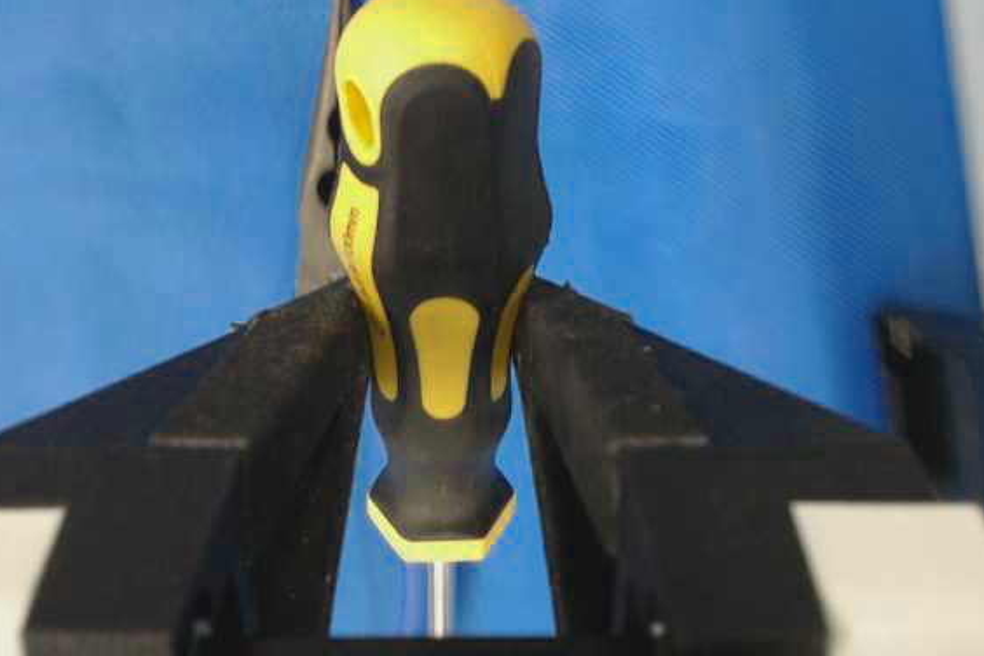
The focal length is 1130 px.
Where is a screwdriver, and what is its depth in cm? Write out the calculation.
Pixel: (440, 210)
Opposite edges: (353, 285), (527, 285)
Span in pixels = 527 - 353 = 174 px
Physical span ≈ 2.0 cm
Distance from the camera = focal length * physical span / span in pixels = 1130 * 2.0 / 174 = 13.0 cm
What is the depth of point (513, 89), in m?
0.12
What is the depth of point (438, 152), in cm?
11.5
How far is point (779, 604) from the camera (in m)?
0.08
